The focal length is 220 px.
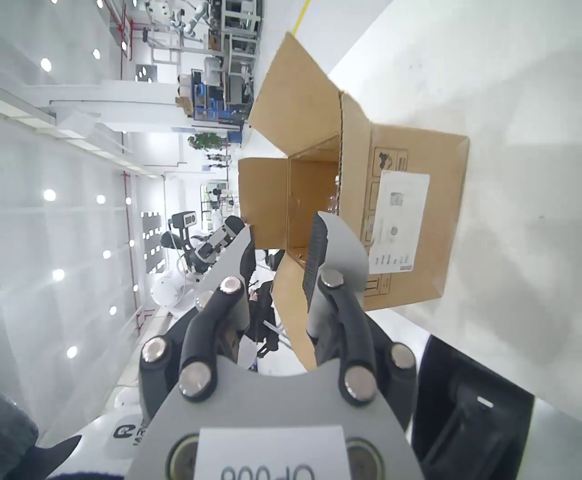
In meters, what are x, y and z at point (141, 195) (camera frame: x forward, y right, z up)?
(6.978, -4.577, 1.280)

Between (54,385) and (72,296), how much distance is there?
170.0cm

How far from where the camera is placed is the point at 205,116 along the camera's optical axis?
5.196 metres

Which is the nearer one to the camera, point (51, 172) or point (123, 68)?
point (51, 172)

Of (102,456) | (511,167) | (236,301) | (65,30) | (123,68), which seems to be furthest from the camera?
(123,68)

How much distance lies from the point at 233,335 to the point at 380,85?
20.55 inches

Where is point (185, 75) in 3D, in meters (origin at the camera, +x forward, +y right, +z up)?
(4.862, -2.249, 3.671)

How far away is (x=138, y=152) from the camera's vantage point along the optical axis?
657.4 centimetres

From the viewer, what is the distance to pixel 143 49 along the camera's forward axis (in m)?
5.220

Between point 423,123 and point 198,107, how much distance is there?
596.4 centimetres

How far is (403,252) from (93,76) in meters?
7.297

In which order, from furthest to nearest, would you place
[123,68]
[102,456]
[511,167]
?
[123,68] → [102,456] → [511,167]

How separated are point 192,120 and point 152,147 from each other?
2159 millimetres

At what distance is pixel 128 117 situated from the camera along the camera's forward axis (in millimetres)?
4826

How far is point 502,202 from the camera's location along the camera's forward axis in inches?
9.48

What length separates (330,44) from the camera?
177.1 cm

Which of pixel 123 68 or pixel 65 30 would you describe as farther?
pixel 123 68

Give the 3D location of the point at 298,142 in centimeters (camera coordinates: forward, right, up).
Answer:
(39.2, 2.5, 16.7)

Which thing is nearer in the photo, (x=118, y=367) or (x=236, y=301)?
(x=236, y=301)

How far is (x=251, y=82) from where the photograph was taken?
4863 mm

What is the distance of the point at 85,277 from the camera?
15.948 feet

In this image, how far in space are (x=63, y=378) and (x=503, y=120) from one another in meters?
6.587

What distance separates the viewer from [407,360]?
2.67 inches
